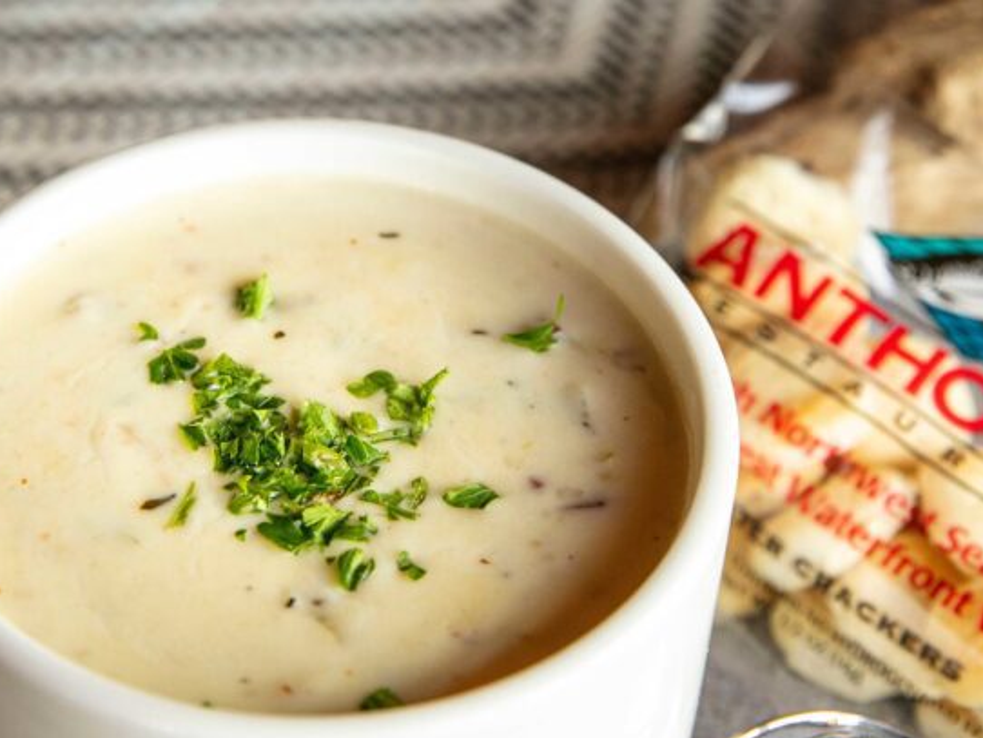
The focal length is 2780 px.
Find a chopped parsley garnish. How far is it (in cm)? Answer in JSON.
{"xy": [301, 450], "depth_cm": 34.7}
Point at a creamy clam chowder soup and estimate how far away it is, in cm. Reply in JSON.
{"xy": [307, 446], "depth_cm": 34.6}
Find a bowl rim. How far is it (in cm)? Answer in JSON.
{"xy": [233, 720], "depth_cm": 31.0}
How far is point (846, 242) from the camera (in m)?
0.442
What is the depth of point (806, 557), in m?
0.426
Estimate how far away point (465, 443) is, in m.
0.353
